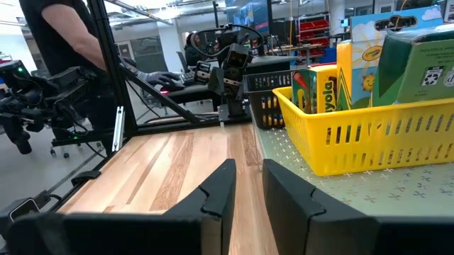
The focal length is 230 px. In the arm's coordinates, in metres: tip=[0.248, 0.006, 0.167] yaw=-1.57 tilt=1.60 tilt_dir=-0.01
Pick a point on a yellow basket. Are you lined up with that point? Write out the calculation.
Yellow basket: at (398, 135)
Where the gripper would land, going straight down: below the image
Offset right in the image ~ 0.110 m
Offset up in the image ~ 0.055 m
Image right, in the arm's axes = (cos(yaw), sin(yaw)) = (cos(-1.57), sin(-1.57)) = (0.001, -1.000)
Image up, in the arm's axes = (-sin(yaw), cos(yaw)) = (1.000, 0.001)
Move = offset right * image right + offset up * image up = 0.110 * (0.001, -1.000) + 0.055 * (1.000, 0.001) = (0.055, -0.110) m
New position = tip + move = (0.248, 0.006) + (0.055, -0.110) = (0.303, -0.104) m
Distance to move = sqrt(0.055**2 + (-0.110)**2) = 0.123 m
Lined up (within 0.02 m)? 0.123 >= 0.02, so no
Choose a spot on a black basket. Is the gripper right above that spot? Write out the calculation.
Black basket: at (260, 83)
Where the gripper would land, going straight down: below the image
Offset right in the image ~ 0.048 m
Offset up in the image ~ 0.314 m
Image right, in the arm's axes = (cos(yaw), sin(yaw)) = (cos(-1.57), sin(-1.57)) = (0.001, -1.000)
Image up, in the arm's axes = (-sin(yaw), cos(yaw)) = (1.000, 0.001)
Move = offset right * image right + offset up * image up = 0.048 * (0.001, -1.000) + 0.314 * (1.000, 0.001) = (0.314, -0.048) m
New position = tip + move = (0.248, 0.006) + (0.314, -0.048) = (0.562, -0.042) m
Distance to move = sqrt(0.314**2 + (-0.048)**2) = 0.318 m
Lined up (within 0.02 m)? 0.318 >= 0.02, so no
